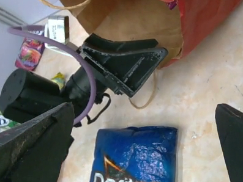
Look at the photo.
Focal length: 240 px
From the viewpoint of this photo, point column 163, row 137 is 38.7 centimeters away.
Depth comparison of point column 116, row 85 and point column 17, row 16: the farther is point column 17, row 16.
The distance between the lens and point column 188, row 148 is 38.2 centimeters.
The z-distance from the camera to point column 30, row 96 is 33.7 centimeters.
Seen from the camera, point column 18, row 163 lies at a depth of 9.2 centimeters.
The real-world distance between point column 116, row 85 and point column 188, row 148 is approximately 15.8 centimeters.
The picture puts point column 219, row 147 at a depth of 35.1 centimeters.
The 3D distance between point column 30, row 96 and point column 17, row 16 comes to 73.1 centimeters.
